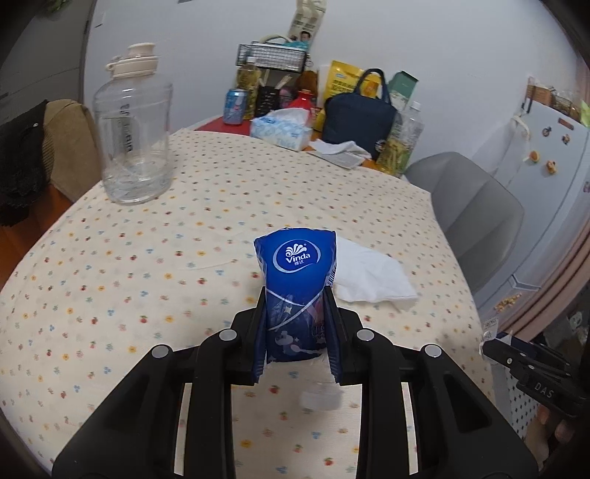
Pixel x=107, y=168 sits 0.229 metres from the camera.
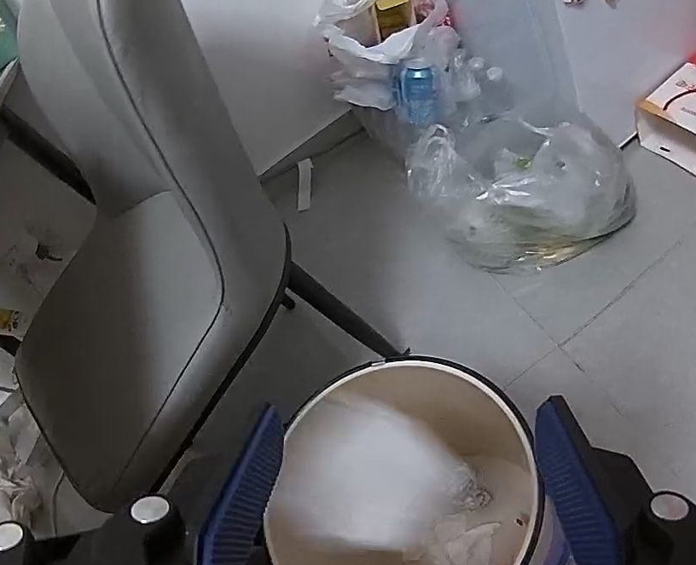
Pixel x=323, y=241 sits 1.197 metres from the camera.
